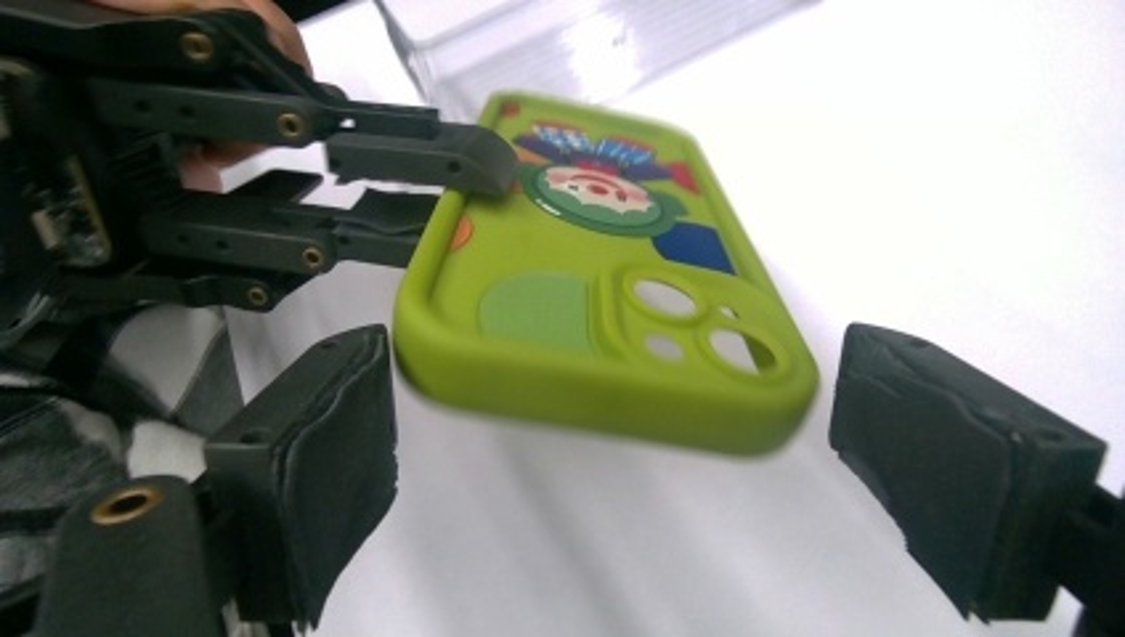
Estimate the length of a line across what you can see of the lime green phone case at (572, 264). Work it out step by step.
Actual size ≈ 7.2 cm
Endpoints: (422, 237), (782, 303)
Size in pixels = √((782 - 422)² + (303 - 237)²) = 366 px
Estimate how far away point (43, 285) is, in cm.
14.7
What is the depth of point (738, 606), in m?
0.18
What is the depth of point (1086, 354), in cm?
20.0
